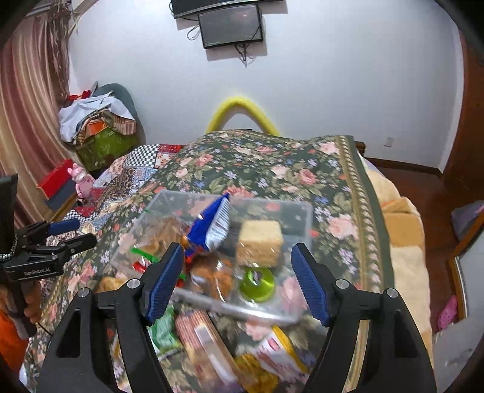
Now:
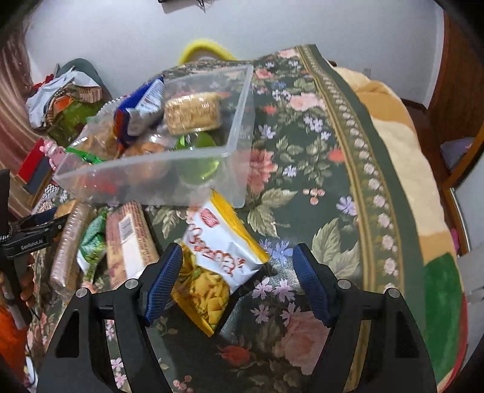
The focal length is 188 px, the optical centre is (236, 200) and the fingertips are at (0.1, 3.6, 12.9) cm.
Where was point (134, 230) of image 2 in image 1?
[214, 341]
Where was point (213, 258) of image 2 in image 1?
[273, 366]
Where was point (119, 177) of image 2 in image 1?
[191, 296]
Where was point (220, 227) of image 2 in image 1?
[281, 352]
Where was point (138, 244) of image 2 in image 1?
[221, 352]
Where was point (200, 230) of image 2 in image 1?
[267, 351]
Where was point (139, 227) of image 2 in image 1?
[216, 337]
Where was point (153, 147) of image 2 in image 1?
[224, 274]
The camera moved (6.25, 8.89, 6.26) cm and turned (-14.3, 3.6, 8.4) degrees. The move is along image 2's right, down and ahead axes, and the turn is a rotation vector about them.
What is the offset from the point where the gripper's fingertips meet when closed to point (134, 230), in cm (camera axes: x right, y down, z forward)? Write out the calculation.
Match in image 1: (214, 341)
Lens distortion: too large to triangulate
Depth ≈ 12.8 cm
Right of the camera ≈ -7.8 cm
Down from the camera ≈ 2.3 cm
Offset = (right, down, depth) - fingertips = (-7.8, 2.3, 12.8) - (0.1, 3.6, 12.9) = (-7.9, -1.3, -0.1) cm
Is that point where the fingertips would close? no
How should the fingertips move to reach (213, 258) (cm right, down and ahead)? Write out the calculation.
Match in image 1: (273, 366)
Lens distortion: too large to triangulate
Depth ≈ 10.2 cm
Right of the camera ≈ -1.3 cm
Down from the camera ≈ 3.3 cm
Offset = (right, down, depth) - fingertips = (-1.3, 3.3, 10.2) - (0.1, 3.6, 12.9) = (-1.4, -0.3, -2.7) cm
Is that point where the fingertips would close? maybe
